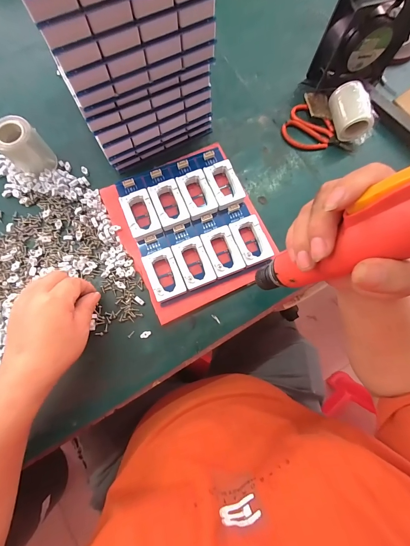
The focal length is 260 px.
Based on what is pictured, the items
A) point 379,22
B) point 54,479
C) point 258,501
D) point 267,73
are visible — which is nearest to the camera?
point 258,501

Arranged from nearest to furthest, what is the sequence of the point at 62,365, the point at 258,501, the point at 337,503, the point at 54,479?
the point at 337,503
the point at 258,501
the point at 62,365
the point at 54,479

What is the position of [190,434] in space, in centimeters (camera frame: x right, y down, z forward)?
(-1.7, 19.6, 31.5)

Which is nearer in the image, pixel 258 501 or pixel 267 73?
pixel 258 501

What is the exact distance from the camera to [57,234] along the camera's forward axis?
36.1cm

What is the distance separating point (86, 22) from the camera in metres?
0.223

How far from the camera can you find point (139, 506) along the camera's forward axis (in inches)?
9.51

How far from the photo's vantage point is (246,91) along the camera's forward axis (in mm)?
426

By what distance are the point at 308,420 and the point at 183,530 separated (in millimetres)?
185

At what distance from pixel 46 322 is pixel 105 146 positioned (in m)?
0.228

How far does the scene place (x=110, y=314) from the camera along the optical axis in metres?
0.342

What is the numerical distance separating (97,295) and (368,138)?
0.470m

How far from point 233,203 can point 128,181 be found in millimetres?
152

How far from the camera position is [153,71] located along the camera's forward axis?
0.283 metres

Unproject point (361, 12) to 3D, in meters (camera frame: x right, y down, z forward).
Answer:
(0.202, -0.337, 0.335)

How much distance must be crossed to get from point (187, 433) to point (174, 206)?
296mm

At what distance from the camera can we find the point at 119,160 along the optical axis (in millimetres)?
363

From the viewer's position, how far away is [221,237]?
0.354m

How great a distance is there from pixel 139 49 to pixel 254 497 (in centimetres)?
44.1

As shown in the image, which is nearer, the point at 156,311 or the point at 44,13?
the point at 44,13

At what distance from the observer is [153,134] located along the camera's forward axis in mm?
356

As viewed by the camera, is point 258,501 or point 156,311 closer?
point 258,501

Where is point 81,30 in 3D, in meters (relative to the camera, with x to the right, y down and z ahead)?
(-0.107, -0.210, 0.225)
